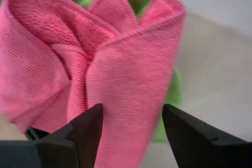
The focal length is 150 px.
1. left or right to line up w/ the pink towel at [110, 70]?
left
